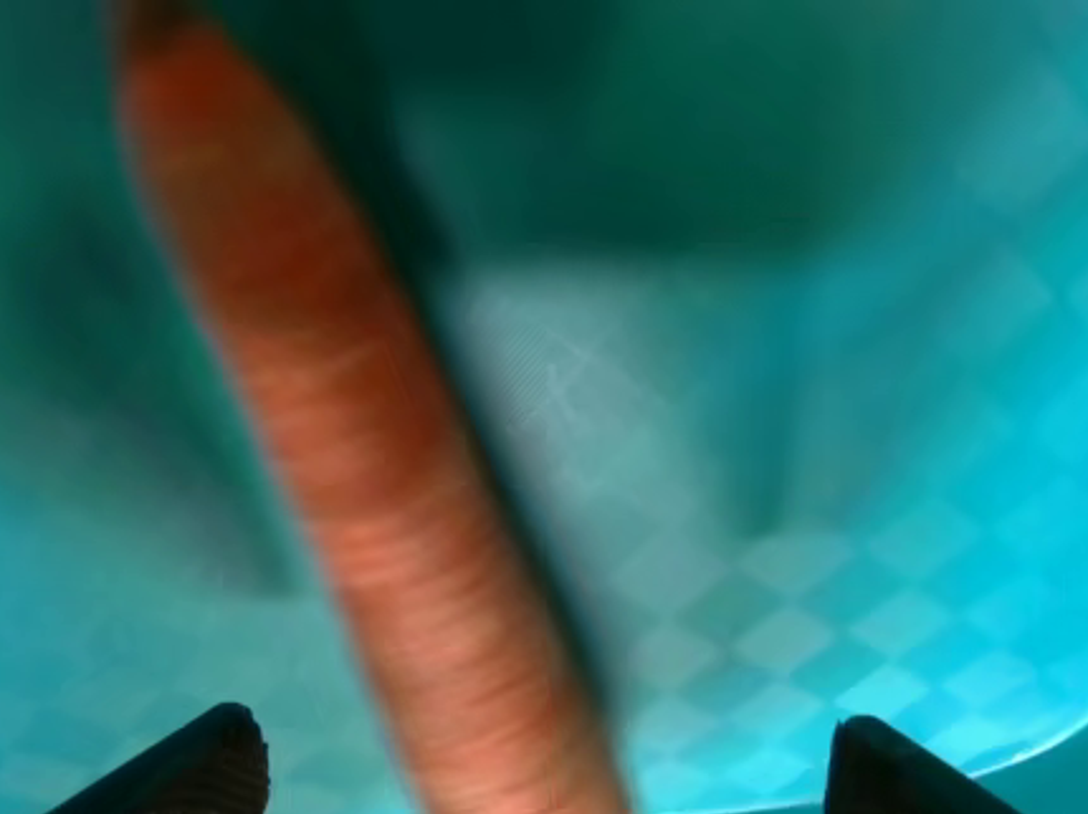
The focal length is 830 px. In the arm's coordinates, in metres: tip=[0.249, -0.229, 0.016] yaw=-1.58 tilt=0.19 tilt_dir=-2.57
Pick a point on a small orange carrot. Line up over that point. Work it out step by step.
Small orange carrot: pixel (393, 529)
Going straight down, the gripper lands at: (530, 650)
Gap right in the image: about -0.016 m
Gap up in the image: about 0.022 m
Image right, in the arm's axes = (cos(yaw), sin(yaw)) = (cos(-1.58), sin(-1.58)) = (-0.009, -1.000)
Image up, in the arm's axes = (-sin(yaw), cos(yaw)) = (1.000, -0.009)
Move = gap right * image right + gap up * image up = -0.016 * (-0.009, -1.000) + 0.022 * (1.000, -0.009) = (0.022, 0.016) m
Goal = tip + move = (0.249, -0.229) + (0.022, 0.016) = (0.271, -0.213) m
Distance to move = sqrt(0.022^2 + 0.016^2) = 0.027 m
Lined up already (within 0.02 m)? 0.027 >= 0.02, so no
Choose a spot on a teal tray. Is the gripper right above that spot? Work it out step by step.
Teal tray: pixel (952, 380)
Going straight down, the gripper lands at: (530, 650)
Gap right in the image: about 0.050 m
Gap up in the image: about 0.034 m
Image right, in the arm's axes = (cos(yaw), sin(yaw)) = (cos(-1.58), sin(-1.58)) = (-0.009, -1.000)
Image up, in the arm's axes = (-sin(yaw), cos(yaw)) = (1.000, -0.009)
Move = gap right * image right + gap up * image up = 0.050 * (-0.009, -1.000) + 0.034 * (1.000, -0.009) = (0.034, -0.050) m
Goal = tip + move = (0.249, -0.229) + (0.034, -0.050) = (0.283, -0.279) m
Distance to move = sqrt(0.034^2 + (-0.050)^2) = 0.060 m
Lined up (within 0.02 m)? 0.060 >= 0.02, so no
